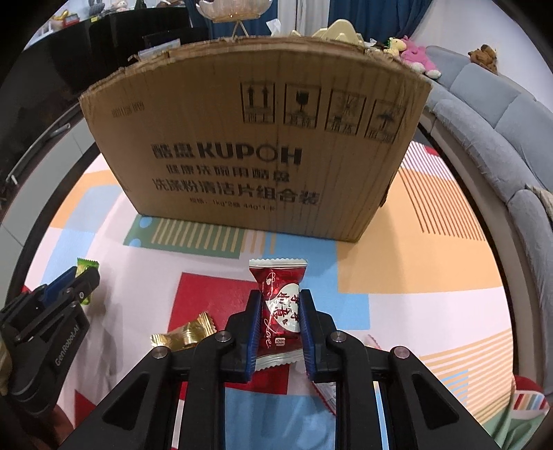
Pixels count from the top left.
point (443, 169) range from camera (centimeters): 27.4
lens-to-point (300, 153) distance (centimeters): 11.3
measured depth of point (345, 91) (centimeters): 7.7
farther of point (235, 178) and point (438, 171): point (438, 171)
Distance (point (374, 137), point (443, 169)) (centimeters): 30.3
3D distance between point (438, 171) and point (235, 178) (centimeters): 33.2
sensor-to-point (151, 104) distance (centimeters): 8.9
